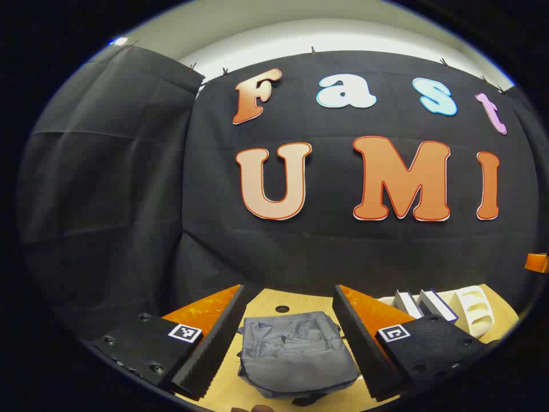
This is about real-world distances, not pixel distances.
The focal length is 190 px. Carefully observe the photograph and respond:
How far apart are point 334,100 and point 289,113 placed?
0.594 ft

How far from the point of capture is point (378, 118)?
1.558 feet

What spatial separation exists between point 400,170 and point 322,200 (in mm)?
290

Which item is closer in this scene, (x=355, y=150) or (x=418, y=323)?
(x=418, y=323)

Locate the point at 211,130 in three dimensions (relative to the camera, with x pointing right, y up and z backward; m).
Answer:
(-0.298, 0.398, -0.745)

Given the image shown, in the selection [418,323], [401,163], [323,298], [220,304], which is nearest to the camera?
[418,323]

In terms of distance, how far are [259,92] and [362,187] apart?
61.4 cm

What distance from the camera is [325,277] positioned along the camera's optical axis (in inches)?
26.01

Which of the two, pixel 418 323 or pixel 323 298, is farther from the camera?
pixel 323 298

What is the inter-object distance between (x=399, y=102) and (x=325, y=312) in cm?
92.0

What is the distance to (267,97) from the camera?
635 mm

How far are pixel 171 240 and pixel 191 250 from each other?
0.127 m

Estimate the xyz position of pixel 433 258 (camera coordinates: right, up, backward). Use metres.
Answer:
(0.585, -0.221, -0.454)

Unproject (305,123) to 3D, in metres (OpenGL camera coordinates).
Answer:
(0.104, 0.337, -0.586)

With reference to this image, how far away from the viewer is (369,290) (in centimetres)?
59.1

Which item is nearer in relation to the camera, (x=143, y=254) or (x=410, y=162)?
(x=410, y=162)

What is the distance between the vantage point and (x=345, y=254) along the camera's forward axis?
0.601 meters

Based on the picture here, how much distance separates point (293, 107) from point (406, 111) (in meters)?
0.422

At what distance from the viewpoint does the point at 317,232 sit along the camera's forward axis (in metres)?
0.629

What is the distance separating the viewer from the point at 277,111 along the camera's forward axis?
2.050ft

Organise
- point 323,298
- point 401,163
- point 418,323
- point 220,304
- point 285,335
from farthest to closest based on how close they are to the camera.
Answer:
point 323,298 > point 401,163 > point 285,335 > point 220,304 > point 418,323

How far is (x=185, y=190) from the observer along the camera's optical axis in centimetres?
81.7

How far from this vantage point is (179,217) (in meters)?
0.808
